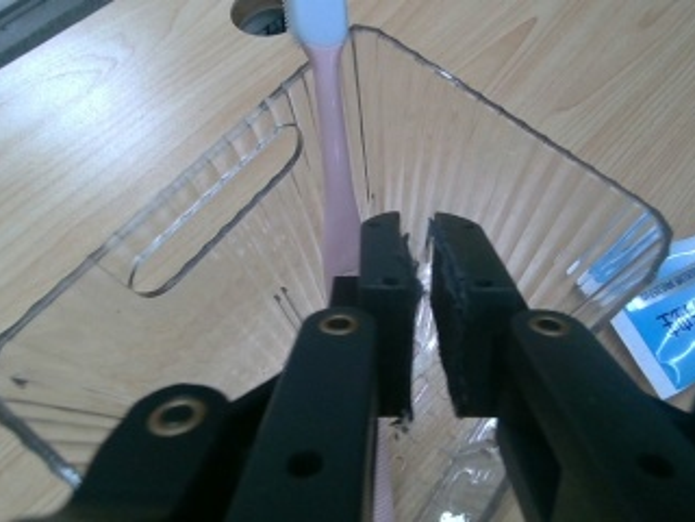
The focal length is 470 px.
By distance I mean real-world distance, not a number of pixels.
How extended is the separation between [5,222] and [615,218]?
0.877 ft

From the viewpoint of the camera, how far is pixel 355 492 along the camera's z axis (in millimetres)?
48

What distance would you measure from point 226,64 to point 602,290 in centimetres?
24.7

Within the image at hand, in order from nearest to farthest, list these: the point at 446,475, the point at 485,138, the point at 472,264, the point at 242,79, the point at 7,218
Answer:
the point at 472,264 → the point at 485,138 → the point at 446,475 → the point at 7,218 → the point at 242,79

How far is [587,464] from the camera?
50mm

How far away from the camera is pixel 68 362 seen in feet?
0.325

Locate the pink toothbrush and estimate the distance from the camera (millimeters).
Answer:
[335,164], 120 millimeters

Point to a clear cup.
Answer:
(535, 164)

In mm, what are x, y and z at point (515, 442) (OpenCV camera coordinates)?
(27, 29, 74)

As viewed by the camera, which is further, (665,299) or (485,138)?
(665,299)

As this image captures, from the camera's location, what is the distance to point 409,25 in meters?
0.284

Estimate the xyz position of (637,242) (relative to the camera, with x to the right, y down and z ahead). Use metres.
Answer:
(0.064, -0.004, 0.099)

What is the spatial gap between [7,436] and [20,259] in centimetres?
8.0

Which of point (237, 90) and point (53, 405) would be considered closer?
point (53, 405)

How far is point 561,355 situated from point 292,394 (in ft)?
0.125

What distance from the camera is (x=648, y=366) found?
0.571ft

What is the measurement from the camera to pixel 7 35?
1244mm

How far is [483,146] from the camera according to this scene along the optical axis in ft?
0.378

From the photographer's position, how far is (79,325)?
0.321ft
